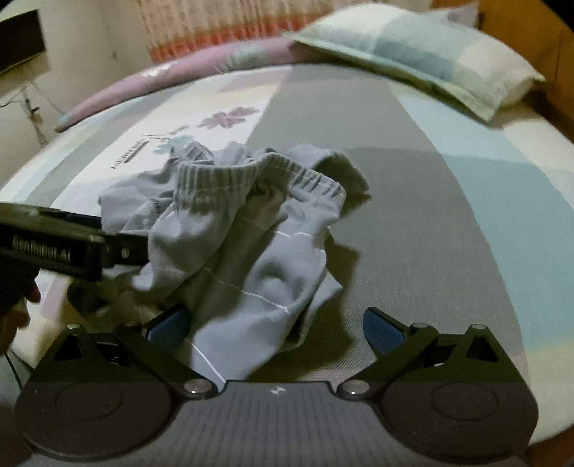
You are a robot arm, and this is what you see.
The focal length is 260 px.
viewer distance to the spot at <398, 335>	9.2 cm
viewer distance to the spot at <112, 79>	177.2 cm
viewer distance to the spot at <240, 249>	13.0 cm
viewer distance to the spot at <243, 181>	12.9 cm
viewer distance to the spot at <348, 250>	18.7 cm
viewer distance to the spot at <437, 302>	14.6 cm
